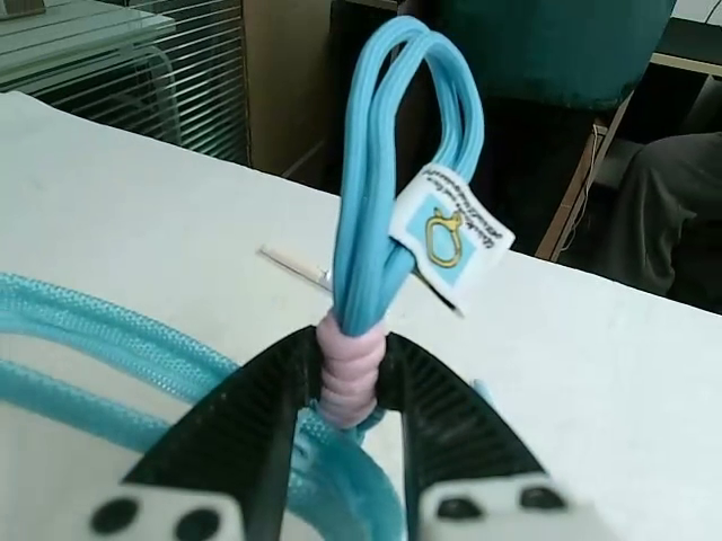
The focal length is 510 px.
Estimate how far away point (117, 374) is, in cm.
32.4
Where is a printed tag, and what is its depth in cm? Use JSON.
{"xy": [451, 231], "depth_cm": 13.8}
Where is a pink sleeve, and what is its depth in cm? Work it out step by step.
Position in the image: (348, 378)
Opposite edges: (321, 366), (378, 376)
Span in pixels = √((378 - 321)² + (376 - 366)²) = 58 px
True span ≈ 1.5 cm
Distance = focal length × true span / span in pixels = 510 × 1.5 / 58 = 13.2 cm
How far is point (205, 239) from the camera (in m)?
0.42
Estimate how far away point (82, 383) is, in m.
0.32
